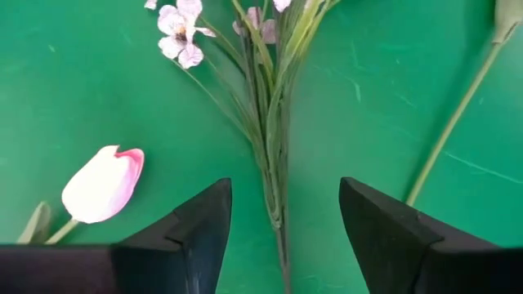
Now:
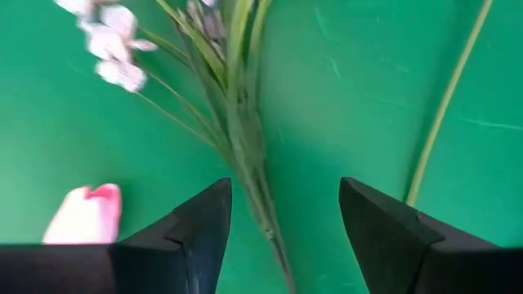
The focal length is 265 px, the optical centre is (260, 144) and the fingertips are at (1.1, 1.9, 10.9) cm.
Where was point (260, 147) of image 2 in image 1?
[283, 143]
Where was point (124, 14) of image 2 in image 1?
[194, 1]
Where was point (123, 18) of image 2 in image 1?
[192, 3]
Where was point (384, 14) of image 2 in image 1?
[404, 58]
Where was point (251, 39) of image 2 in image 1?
[301, 49]
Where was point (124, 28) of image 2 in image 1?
[190, 13]
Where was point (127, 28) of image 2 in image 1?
[192, 13]
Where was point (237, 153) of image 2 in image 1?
[268, 140]
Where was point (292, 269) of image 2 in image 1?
[291, 261]
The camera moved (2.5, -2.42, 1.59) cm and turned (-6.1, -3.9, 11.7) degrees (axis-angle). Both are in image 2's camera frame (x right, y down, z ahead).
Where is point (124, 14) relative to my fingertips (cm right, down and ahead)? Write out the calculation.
In image 1: (194, 1)
Lens distortion: small
With the camera's turn undone = (194, 1) rotated by (6.1, 3.9, -11.7) degrees = (178, -19)
Shift in x = 178 - 124 = 54 px
Pixels from centre = 178 - 260 = -82 px
Depth = (focal length * move right - pixels from centre * move ahead) / shift = (265 * 2.5 - (-82) * 1.59) / 54 = (662.5 - (-130.38)) / 54 = 792.88 / 54 = 14.7 cm
Right of the camera = (x - centre x) * depth / focal length = (124 - 260) * 14.7 / 265 = -7.5 cm
Down from the camera = (y - centre y) * depth / focal length = (14 - 144) * 14.7 / 265 = -7.2 cm
From the fingertips = (right, down, depth) - fingertips = (-7.5, -7.2, 14.7) - (1.1, 1.9, 10.9) = (-8.6, -9.1, 3.8) cm
Is that point where the fingertips would close? no
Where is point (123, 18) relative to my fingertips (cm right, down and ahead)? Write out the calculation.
In image 1: (192, 3)
Lens distortion: small
With the camera's turn undone = (192, 3) rotated by (6.1, 3.9, -11.7) degrees = (176, -16)
Shift in x = 176 - 123 = 53 px
Pixels from centre = 176 - 260 = -84 px
Depth = (focal length * move right - pixels from centre * move ahead) / shift = (265 * 2.5 - (-84) * 1.59) / 53 = (662.5 - (-133.56)) / 53 = 796.06 / 53 = 15.0 cm
Right of the camera = (x - centre x) * depth / focal length = (123 - 260) * 15.0 / 265 = -7.8 cm
Down from the camera = (y - centre y) * depth / focal length = (18 - 144) * 15.0 / 265 = -7.1 cm
From the fingertips = (right, down, depth) - fingertips = (-7.8, -7.1, 15.0) - (1.1, 1.9, 10.9) = (-8.9, -9.0, 4.1) cm
Is that point where the fingertips would close? no
